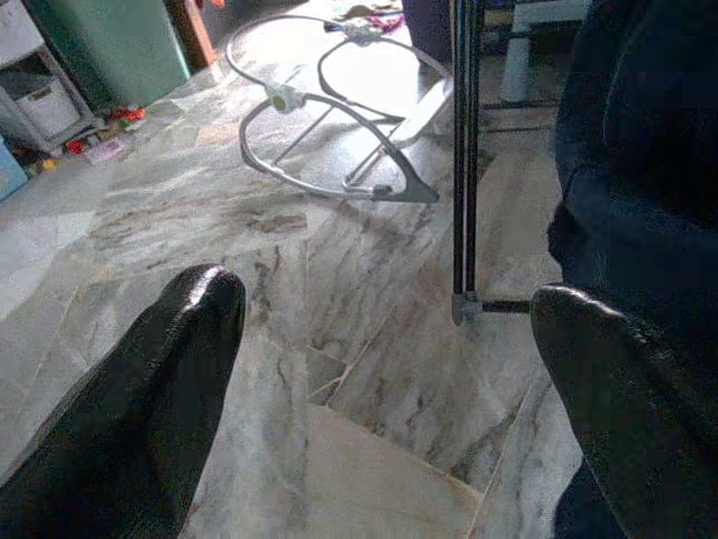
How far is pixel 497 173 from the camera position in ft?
3.647

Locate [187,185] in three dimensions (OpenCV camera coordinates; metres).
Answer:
(-0.497, -0.234, 1.299)

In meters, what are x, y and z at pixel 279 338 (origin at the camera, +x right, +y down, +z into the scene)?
(-0.161, 0.140, 0.895)

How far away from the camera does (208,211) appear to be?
1202mm

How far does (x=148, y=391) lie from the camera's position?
2.37 inches

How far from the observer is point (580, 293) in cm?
8.4

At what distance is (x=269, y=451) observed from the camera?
0.748 m

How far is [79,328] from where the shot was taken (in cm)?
99.7

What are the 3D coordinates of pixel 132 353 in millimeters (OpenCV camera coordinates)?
(-33, 12, 66)

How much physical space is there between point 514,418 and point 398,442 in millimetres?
188

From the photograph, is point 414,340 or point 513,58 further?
point 513,58

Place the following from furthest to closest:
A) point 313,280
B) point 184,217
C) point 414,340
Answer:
point 184,217
point 313,280
point 414,340

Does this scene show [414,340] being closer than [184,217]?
Yes

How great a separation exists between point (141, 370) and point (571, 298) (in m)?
0.074

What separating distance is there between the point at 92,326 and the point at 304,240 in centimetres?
50.2

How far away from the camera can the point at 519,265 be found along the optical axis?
915 millimetres

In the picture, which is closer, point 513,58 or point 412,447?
point 412,447

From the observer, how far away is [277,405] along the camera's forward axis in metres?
0.800

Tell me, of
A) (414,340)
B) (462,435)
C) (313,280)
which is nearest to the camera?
(462,435)

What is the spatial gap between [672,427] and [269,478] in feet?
2.471

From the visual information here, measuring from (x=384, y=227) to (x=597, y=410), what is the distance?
0.979 m

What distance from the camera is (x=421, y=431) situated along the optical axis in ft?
2.397

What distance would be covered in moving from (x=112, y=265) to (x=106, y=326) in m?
0.196
